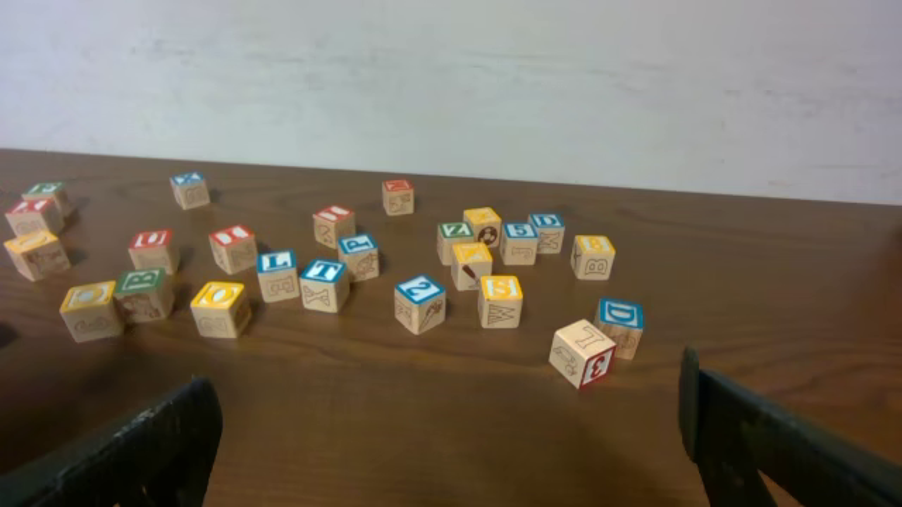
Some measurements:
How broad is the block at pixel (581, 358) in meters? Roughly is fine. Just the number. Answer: 0.04
